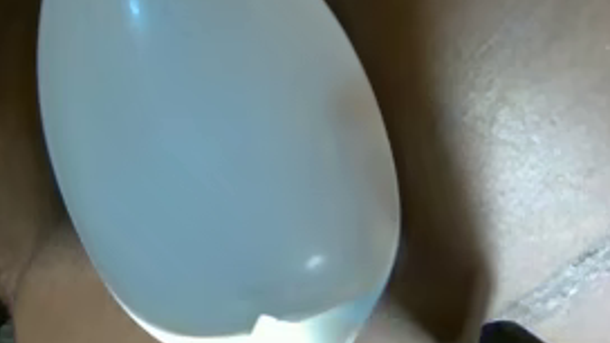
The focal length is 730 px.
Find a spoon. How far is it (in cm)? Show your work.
Location: (218, 149)
Edge pixels: (86, 250), (388, 150)
Size in pixels = sqrt((388 - 86)**2 + (250 - 150)**2) = 318 px
Real size ~ 3.8 cm
Distance = focal length * real size / size in pixels = 730 * 3.8 / 318 = 8.7 cm
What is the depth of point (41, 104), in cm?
8.0
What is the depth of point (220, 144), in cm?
8.2
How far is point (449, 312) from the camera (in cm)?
9.7
